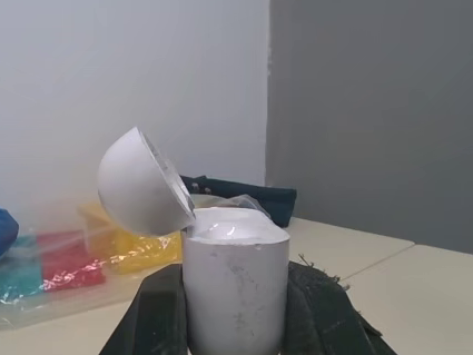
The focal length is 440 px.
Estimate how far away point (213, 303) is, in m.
0.079
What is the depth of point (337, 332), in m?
0.068
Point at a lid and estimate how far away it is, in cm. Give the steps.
Location: (144, 195)
Edge pixels: (111, 146), (169, 233)
Span in the image = sqrt((169 - 111)**2 + (233 - 146)**2) = 105 px
Actual span ~ 1.9 cm
Depth = focal length * actual span / span in the image = 440 * 1.9 / 105 = 8.0 cm
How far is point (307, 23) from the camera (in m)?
0.842
